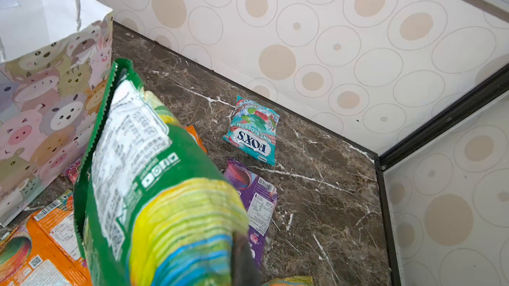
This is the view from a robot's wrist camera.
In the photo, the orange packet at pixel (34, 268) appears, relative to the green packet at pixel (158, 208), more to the left.
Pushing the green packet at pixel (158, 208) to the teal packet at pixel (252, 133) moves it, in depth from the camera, farther
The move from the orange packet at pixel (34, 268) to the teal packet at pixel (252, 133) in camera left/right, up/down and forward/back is 31cm right, 15cm up and 25cm forward.
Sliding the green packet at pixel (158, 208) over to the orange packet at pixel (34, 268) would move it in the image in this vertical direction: down.
